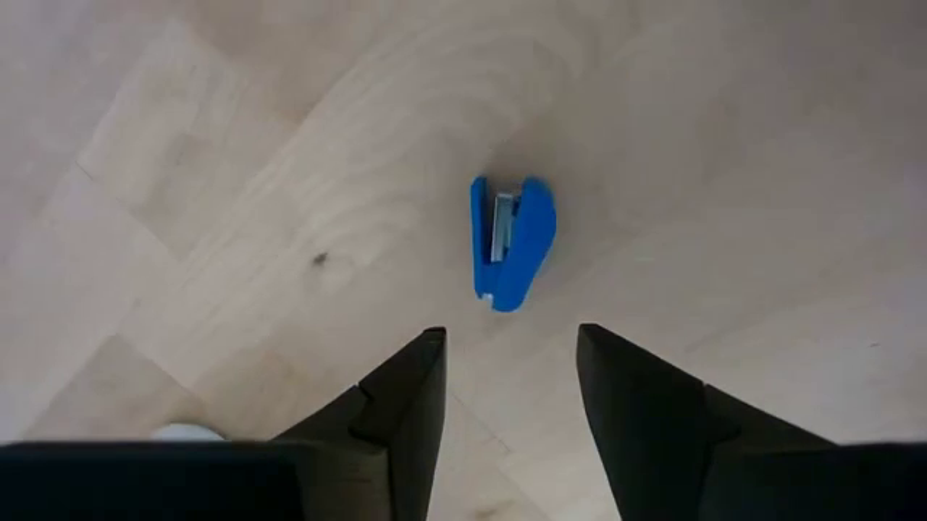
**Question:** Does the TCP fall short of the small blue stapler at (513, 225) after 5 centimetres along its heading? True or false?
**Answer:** False.

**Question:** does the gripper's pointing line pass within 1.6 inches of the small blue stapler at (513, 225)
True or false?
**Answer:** True.

